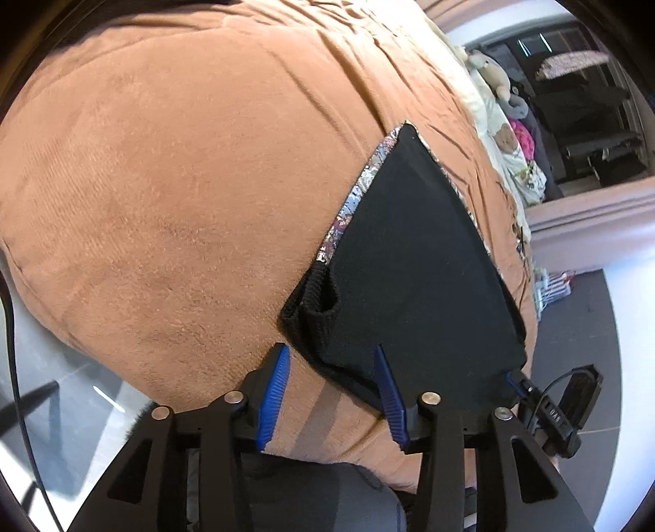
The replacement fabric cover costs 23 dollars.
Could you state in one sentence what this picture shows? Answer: The picture shows a gripper with blue-tipped jaws positioned near a folded black fabric item with sparkling trim on an orange-brown, cloth-covered surface.
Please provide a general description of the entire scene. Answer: A wide-angle view shows a large, soft surface covered in orange-brown fabric, with a folded black cloth item edged in shiny, multicoloured trim lying on it. Two dark gripper arms with blue tips extend from the bottom of the view, and another black device is visible at the right. In the background there are plush toys, a pale curtain-like fabric and a grey floor.
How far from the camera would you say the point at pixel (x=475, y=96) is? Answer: approximately 25.2 inches
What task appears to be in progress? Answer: Handling or folding a black fabric item
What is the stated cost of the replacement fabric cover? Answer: 23 dollars
